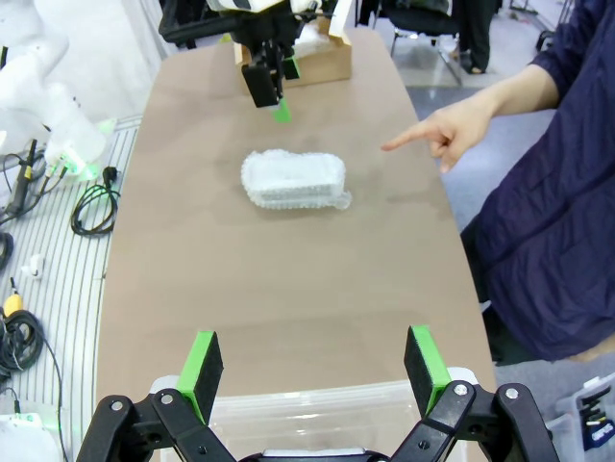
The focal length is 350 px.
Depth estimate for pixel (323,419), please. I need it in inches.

17 inches

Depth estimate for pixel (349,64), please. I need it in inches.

27 inches

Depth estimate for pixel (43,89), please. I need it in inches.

24 inches

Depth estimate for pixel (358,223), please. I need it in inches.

22 inches

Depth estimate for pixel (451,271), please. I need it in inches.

20 inches

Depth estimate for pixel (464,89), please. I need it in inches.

80 inches

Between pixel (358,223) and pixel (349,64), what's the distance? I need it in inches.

15 inches

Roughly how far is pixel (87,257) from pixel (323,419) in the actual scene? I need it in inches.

25 inches

